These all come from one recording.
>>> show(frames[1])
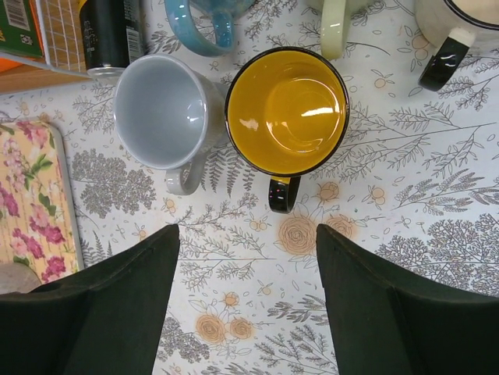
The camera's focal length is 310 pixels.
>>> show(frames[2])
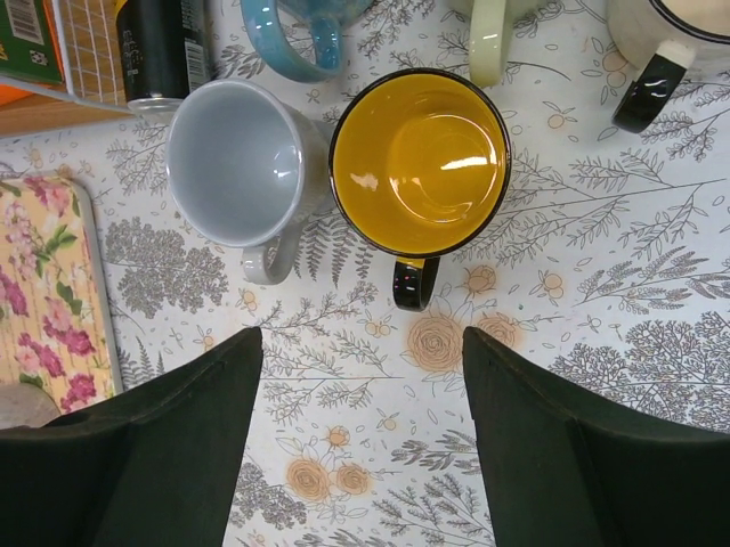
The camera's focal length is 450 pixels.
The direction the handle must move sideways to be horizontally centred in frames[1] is left.
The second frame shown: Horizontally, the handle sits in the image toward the right.
